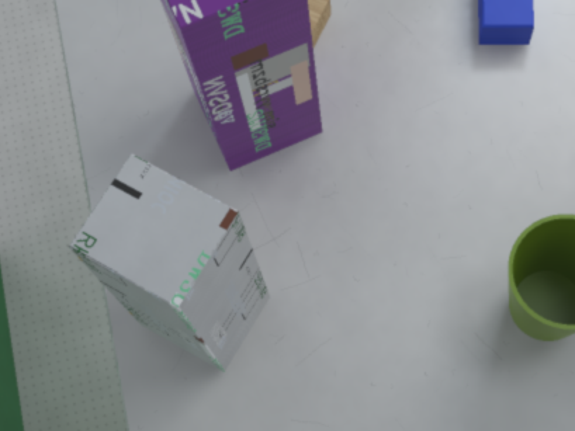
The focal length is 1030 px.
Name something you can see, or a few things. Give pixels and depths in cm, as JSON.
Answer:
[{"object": "cup", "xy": [565, 277], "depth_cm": 72.8}, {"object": "box", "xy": [238, 18], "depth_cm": 59.8}]

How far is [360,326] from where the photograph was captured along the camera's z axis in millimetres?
732

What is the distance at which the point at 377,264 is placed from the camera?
0.75 metres

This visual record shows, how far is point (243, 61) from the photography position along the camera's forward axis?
0.64m

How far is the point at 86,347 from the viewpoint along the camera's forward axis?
169.2 centimetres
